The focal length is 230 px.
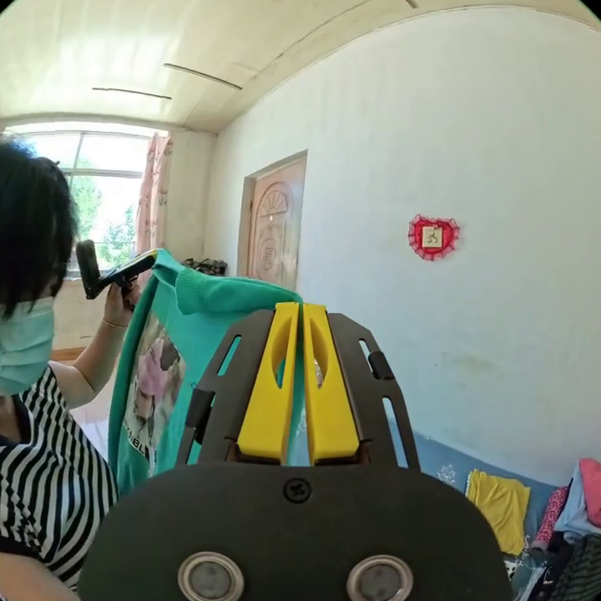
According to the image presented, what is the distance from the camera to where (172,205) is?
2941 millimetres

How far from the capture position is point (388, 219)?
4.421ft

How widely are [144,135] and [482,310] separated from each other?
14.344 ft

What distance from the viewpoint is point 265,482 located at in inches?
1.73

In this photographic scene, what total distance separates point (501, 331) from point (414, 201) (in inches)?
33.98

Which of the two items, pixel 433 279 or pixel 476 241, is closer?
pixel 476 241

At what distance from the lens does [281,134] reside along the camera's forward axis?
1991mm

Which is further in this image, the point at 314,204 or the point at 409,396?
the point at 314,204

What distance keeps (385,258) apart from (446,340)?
614mm

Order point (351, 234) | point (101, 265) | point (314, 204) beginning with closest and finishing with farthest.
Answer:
point (351, 234) < point (314, 204) < point (101, 265)

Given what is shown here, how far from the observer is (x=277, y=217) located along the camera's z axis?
2246 millimetres

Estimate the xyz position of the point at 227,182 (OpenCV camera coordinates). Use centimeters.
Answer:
(-97.2, -158.5, 283.0)

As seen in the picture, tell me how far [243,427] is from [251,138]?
308.5 cm

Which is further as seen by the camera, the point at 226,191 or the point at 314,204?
the point at 226,191

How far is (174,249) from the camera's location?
10.218 ft

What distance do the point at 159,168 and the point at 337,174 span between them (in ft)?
8.698

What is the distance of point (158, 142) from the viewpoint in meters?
2.576

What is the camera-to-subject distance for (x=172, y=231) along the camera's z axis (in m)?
3.023

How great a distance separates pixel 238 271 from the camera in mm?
2738

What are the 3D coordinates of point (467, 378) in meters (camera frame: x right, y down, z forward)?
(0.915, 0.417, 1.045)

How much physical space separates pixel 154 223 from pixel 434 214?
3285 millimetres

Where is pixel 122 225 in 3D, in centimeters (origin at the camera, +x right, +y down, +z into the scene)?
(-250.3, -107.7, 264.5)

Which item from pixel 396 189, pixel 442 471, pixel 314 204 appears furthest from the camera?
pixel 314 204
